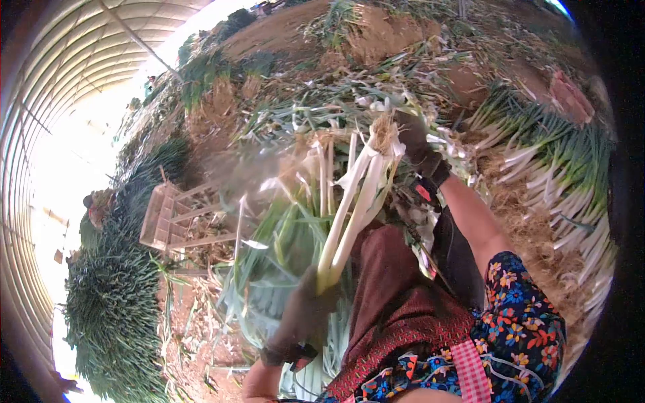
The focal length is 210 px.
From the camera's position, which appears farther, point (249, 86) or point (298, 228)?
point (249, 86)

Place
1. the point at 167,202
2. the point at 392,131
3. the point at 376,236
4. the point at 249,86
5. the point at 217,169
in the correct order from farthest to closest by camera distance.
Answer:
the point at 249,86 > the point at 217,169 > the point at 167,202 > the point at 376,236 > the point at 392,131

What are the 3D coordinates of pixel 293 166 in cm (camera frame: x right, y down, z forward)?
(-6.2, -10.4, 79.9)

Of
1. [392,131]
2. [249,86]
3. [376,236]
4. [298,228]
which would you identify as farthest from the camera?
[249,86]

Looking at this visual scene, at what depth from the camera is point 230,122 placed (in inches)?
72.04

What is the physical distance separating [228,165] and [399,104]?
123.4 cm

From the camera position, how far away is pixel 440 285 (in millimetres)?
404

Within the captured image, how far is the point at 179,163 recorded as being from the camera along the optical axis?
5.772 ft

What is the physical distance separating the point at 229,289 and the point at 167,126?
321.9cm

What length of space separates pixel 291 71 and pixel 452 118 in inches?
60.02

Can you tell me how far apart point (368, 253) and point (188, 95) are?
2.31 metres

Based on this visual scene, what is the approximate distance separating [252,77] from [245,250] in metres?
1.83

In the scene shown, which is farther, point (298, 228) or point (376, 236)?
point (298, 228)

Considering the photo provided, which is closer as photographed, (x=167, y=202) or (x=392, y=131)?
(x=392, y=131)

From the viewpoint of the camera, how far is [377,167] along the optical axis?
0.35m

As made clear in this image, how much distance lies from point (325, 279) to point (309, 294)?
0.04 meters

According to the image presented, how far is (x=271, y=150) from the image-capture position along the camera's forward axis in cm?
122.6

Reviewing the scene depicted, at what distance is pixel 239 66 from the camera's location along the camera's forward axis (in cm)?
187.9

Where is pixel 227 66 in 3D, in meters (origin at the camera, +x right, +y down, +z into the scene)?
(-0.901, -1.414, 1.844)

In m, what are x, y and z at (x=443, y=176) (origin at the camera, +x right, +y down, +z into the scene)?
(0.247, -0.031, 0.320)

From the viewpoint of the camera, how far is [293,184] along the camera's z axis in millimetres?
768

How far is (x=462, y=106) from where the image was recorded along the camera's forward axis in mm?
1032

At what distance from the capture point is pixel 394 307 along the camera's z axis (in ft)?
1.26
